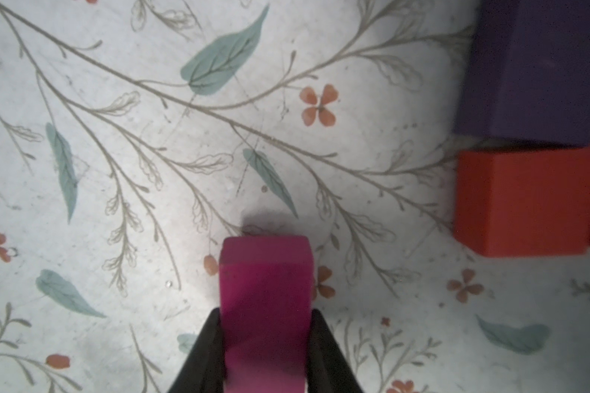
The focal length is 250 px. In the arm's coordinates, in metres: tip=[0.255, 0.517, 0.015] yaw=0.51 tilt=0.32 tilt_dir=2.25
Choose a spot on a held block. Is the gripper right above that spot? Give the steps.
Held block: at (264, 311)
Going straight down, the gripper lands at: (270, 323)
Error right in the image ≈ -0.001 m
Error up in the image ≈ 0.014 m
Image right, in the arm's axes = (cos(yaw), sin(yaw)) = (cos(0.51), sin(0.51)) = (0.873, 0.488)
Image up, in the arm's axes = (-sin(yaw), cos(yaw)) = (-0.488, 0.873)
Move = error right × image right + error up × image up = -0.001 × (0.873, 0.488) + 0.014 × (-0.488, 0.873) = (-0.008, 0.012) m
Goal = tip + move = (0.255, 0.517) + (-0.008, 0.012) = (0.247, 0.529) m
Distance to move = √((-0.008)² + 0.012²) = 0.014 m
Lined up (within 0.02 m)? 0.014 < 0.02, so yes
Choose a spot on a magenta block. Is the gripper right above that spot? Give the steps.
Magenta block: at (264, 284)
Going straight down, the gripper lands at: (270, 323)
Error right in the image ≈ -0.002 m
Error up in the image ≈ 0.024 m
Image right, in the arm's axes = (cos(yaw), sin(yaw)) = (cos(0.51), sin(0.51)) = (0.873, 0.488)
Image up, in the arm's axes = (-sin(yaw), cos(yaw)) = (-0.488, 0.873)
Move = error right × image right + error up × image up = -0.002 × (0.873, 0.488) + 0.024 × (-0.488, 0.873) = (-0.013, 0.020) m
Goal = tip + move = (0.255, 0.517) + (-0.013, 0.020) = (0.242, 0.537) m
Distance to move = √((-0.013)² + 0.020²) = 0.024 m
Lined up (within 0.02 m)? 0.024 ≥ 0.02, so no
